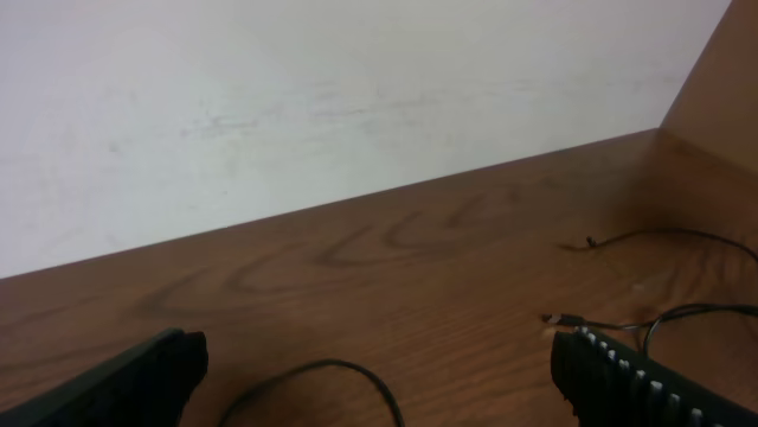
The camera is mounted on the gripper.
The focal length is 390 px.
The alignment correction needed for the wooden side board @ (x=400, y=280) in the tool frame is 2 cm right and 21 cm down.
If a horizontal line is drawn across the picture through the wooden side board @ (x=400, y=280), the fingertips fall below it.
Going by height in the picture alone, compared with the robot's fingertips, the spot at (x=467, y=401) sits lower.
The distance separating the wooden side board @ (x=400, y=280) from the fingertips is 39 cm.
